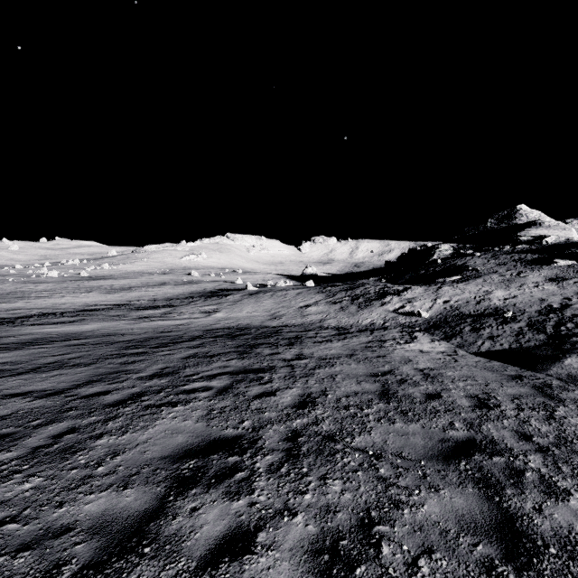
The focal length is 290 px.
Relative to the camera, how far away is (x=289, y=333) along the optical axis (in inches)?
626

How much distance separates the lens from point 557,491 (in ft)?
12.4

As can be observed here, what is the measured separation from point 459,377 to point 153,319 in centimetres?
2059

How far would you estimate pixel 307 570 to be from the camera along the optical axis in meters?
2.73

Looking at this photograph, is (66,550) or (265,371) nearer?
(66,550)

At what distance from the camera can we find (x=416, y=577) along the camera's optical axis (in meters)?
2.66

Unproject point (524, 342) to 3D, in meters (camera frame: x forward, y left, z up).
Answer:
(13.70, -11.16, -2.55)

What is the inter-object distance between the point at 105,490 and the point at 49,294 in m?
41.4

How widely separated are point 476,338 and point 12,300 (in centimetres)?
4261

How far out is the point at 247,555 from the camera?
9.46 ft

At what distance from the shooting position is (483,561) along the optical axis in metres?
2.82

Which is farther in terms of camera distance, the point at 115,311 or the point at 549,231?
the point at 549,231

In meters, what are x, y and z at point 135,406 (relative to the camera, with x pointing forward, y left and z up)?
(6.34, 3.36, -2.59)

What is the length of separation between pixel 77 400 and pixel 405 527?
23.5ft

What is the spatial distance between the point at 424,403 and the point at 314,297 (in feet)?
70.7

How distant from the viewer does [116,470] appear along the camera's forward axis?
419 centimetres

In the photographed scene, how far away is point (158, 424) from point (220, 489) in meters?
2.34

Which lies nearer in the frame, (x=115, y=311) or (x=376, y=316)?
(x=376, y=316)

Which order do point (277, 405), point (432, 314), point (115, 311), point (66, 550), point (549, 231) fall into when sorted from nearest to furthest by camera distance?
point (66, 550) → point (277, 405) → point (432, 314) → point (115, 311) → point (549, 231)

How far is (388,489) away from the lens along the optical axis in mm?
3818

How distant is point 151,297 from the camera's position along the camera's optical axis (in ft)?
119

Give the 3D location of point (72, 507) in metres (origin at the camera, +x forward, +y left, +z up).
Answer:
(3.52, 2.63, -2.65)

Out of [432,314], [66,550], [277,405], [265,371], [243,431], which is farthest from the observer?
[432,314]
